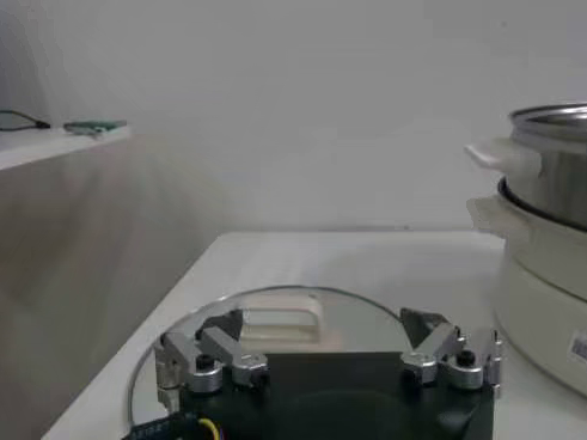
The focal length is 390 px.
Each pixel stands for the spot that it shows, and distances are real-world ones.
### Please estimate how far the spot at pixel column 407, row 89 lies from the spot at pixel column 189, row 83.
approximately 36.4 cm

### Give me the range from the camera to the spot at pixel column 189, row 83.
approximately 67.8 cm

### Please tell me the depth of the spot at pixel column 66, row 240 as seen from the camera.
approximately 82.8 cm

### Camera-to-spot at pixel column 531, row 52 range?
approximately 57.4 cm

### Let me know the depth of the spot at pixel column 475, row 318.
approximately 43.5 cm

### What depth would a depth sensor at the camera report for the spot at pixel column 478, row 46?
approximately 58.3 cm

